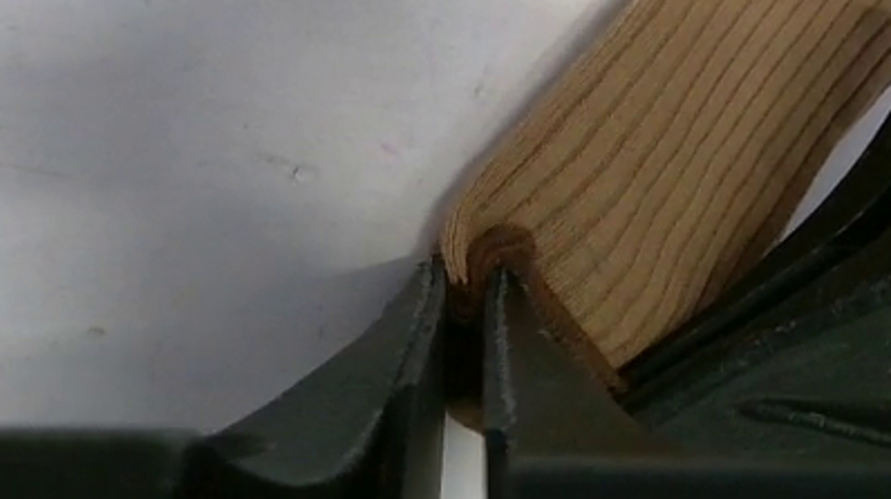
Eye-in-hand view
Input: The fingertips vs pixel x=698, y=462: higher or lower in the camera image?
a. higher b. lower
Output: a.
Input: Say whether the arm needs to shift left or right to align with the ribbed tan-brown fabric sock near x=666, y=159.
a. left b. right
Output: b.
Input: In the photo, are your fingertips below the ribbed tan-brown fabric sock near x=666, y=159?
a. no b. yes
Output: b.
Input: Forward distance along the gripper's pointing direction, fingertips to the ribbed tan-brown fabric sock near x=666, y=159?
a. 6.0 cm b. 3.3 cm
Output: b.
